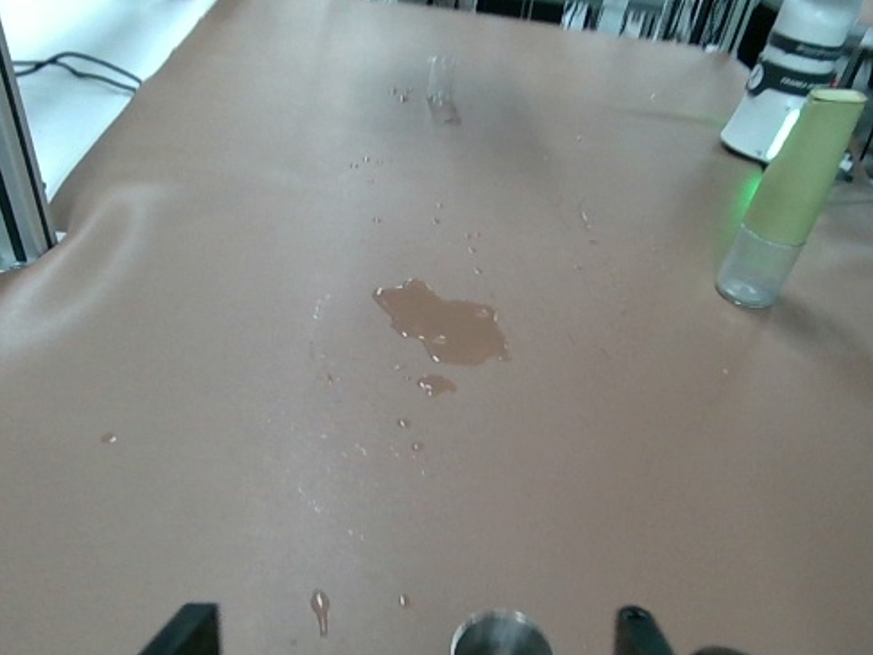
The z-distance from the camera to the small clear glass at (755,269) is 77.6 cm.
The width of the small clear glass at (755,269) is 6.9 cm.
